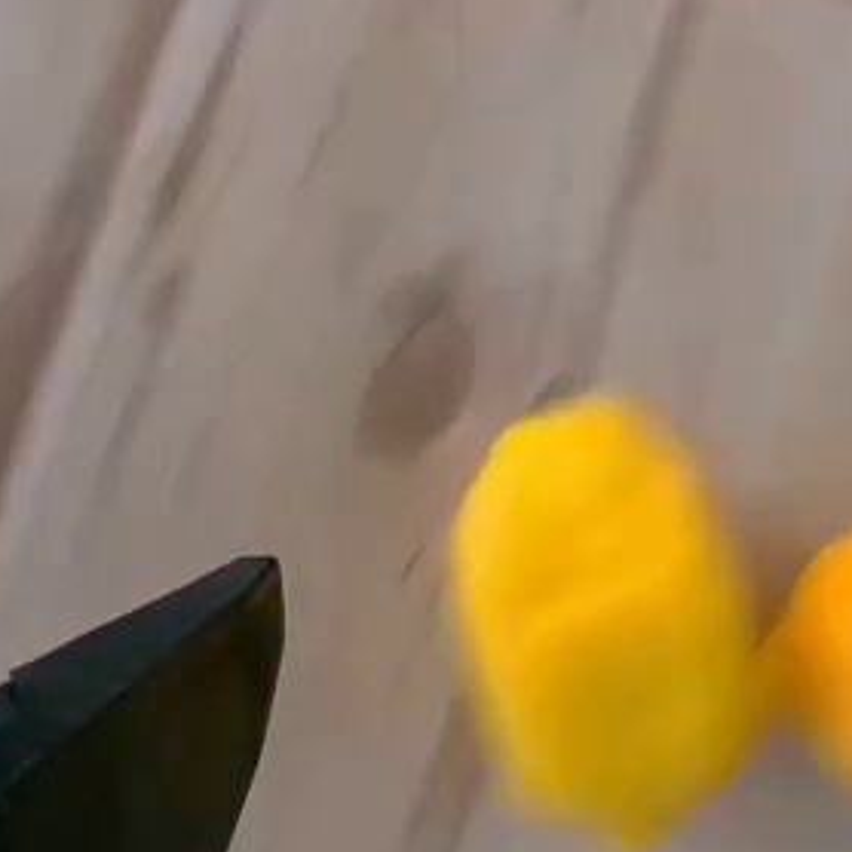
Prompt: Scanning sideways across the image, starting from which edge, left or right, would the yellow lemon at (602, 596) turn up sooner?
Response: right

Prompt: If this photo were flipped top-to-bottom, on which side of centre would the yellow lemon be: right or left?
Response: right

